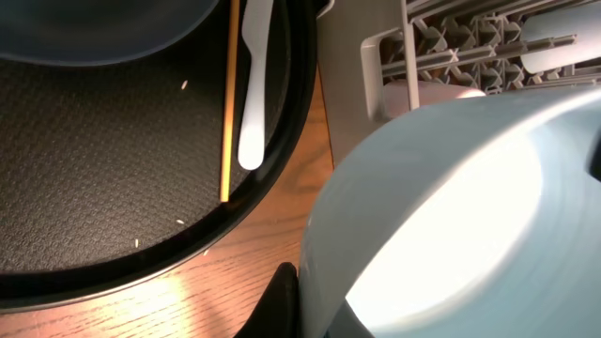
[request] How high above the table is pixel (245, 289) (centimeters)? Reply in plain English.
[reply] Measured up from the table, pixel (245, 289) is at 0.0 cm.
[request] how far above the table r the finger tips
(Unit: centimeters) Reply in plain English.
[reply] To bring its tips level with the table, the hand must descend 17.3 cm.
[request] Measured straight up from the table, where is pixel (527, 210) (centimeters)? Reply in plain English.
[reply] Measured up from the table, pixel (527, 210) is at 20.0 cm.
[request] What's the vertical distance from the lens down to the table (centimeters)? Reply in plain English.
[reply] The lens's height over the table is 25.2 cm.
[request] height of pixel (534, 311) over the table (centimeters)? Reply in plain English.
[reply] Relative to the table, the height of pixel (534, 311) is 20.4 cm.
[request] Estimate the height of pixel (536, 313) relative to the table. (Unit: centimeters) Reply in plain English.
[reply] Relative to the table, the height of pixel (536, 313) is 20.4 cm.
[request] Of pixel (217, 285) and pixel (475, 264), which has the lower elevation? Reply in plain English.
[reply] Of pixel (217, 285) and pixel (475, 264), pixel (217, 285) is lower.
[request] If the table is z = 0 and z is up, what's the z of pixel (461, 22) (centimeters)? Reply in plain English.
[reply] Pixel (461, 22) is 1.9 cm above the table.
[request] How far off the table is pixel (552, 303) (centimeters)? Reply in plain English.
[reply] Measured up from the table, pixel (552, 303) is at 20.8 cm.
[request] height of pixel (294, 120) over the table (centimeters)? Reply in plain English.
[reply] Pixel (294, 120) is 1.6 cm above the table.
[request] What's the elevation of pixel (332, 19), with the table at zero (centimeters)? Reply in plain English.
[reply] Relative to the table, the height of pixel (332, 19) is 3.2 cm.
